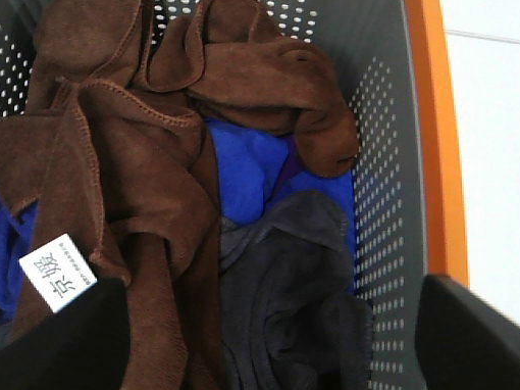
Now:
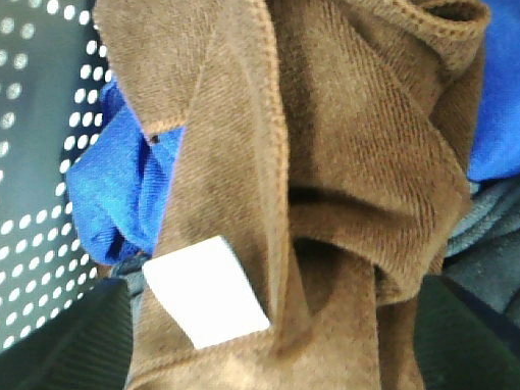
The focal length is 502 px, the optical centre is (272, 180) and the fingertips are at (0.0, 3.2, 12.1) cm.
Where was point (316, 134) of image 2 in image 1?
[120, 179]
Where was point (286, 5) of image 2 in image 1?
[96, 123]
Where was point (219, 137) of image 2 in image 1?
[63, 190]
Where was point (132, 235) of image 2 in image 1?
[2, 302]
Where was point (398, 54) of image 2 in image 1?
[159, 139]
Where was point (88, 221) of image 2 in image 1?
out of view
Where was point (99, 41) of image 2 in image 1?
out of view
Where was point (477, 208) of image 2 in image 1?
[237, 237]
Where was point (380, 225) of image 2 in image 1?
[162, 216]
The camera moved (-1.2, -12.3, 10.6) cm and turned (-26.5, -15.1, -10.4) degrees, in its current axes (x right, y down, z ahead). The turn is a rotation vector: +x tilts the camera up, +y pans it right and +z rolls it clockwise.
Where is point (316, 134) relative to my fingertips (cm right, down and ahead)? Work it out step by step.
In image 1: (120, 179)
Lens distortion: small
Without the rotation = (120, 179) rotated by (26.5, 15.1, 10.4) degrees = (274, -85)
Shift in y = -85 − 134 = -219 px
Pixels from centre = -85 − 180 = -265 px
Depth = (focal length × move down − pixels from centre × move ahead) / shift = (502 × (-12.3) − (-265) × 10.6) / (-219) = (-6174.6 − (-2809)) / (-219) = -3365.6 / (-219) = 15.4 cm
Right of the camera = (x − centre x) × depth / focal length = (316 − 272) × 15.4 / 502 = 1.3 cm
Down from the camera = (y − centre y) × depth / focal length = (134 − 180) × 15.4 / 502 = -1.4 cm
Offset = (right, down, depth) − fingertips = (1.3, -1.4, 15.4) − (0.0, 3.2, 12.1) = (1.3, -4.6, 3.3) cm
Would the fingertips close on that exact spot? no
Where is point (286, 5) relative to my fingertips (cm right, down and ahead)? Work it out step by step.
In image 1: (96, 123)
Lens distortion: small
Without the rotation = (96, 123) rotated by (26.5, 15.1, 10.4) degrees = (255, -159)
Shift in y = -159 − 5 = -164 px
Pixels from centre = -159 − 180 = -339 px
Depth = (focal length × move down − pixels from centre × move ahead) / shift = (502 × (-12.3) − (-339) × 10.6) / (-164) = (-6174.6 − (-3593.4)) / (-164) = -2581.2 / (-164) = 15.7 cm
Right of the camera = (x − centre x) × depth / focal length = (286 − 272) × 15.7 / 502 = 0.4 cm
Down from the camera = (y − centre y) × depth / focal length = (5 − 180) × 15.7 / 502 = -5.5 cm
Offset = (right, down, depth) − fingertips = (0.4, -5.5, 15.7) − (0.0, 3.2, 12.1) = (0.4, -8.7, 3.6) cm
Would the fingertips close on that exact spot? no
